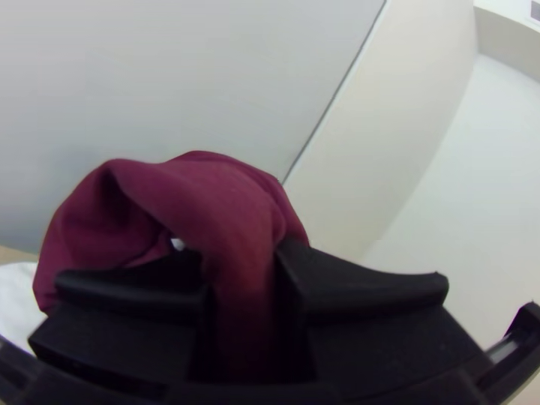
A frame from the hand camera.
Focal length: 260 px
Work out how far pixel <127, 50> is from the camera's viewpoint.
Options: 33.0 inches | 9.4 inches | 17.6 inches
9.4 inches
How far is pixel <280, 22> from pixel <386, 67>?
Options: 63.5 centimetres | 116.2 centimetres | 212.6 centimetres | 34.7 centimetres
34.7 centimetres
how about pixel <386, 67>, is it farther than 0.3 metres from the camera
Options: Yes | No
Yes
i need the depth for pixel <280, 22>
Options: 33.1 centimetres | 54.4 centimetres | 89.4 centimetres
33.1 centimetres
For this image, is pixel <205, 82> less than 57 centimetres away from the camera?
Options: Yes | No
Yes
